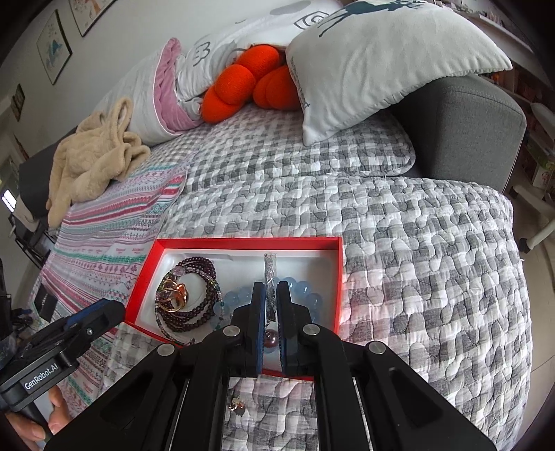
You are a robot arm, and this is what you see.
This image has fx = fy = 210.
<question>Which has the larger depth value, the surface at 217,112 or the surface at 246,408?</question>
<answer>Between the surface at 217,112 and the surface at 246,408, the greater distance from the camera belongs to the surface at 217,112.</answer>
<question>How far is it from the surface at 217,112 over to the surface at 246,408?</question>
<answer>Measured point to point, the surface at 217,112 and the surface at 246,408 are 688 mm apart.</answer>
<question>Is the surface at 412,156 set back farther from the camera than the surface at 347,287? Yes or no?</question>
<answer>Yes</answer>
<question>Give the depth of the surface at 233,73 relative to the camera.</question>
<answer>Looking through the camera, the surface at 233,73 is about 464 mm away.</answer>
